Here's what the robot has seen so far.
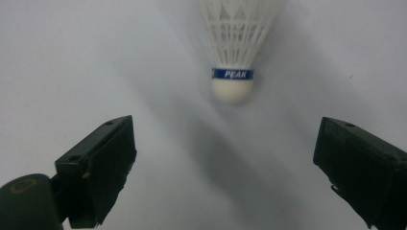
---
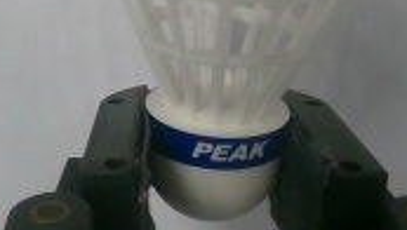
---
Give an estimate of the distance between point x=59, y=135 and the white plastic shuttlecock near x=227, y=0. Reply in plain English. Estimated: 110 mm.
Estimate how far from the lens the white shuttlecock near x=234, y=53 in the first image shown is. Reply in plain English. The depth is 112 mm.
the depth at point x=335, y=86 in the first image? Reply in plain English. Roughly 141 mm.
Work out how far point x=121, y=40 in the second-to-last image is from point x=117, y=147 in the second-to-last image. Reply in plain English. The distance is about 92 mm.
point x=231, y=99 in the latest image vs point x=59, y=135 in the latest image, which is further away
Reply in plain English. Point x=59, y=135 in the latest image is farther.
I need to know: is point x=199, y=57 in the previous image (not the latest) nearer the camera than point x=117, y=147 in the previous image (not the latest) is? no
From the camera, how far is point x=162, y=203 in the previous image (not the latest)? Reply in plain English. I'd say 142 mm.
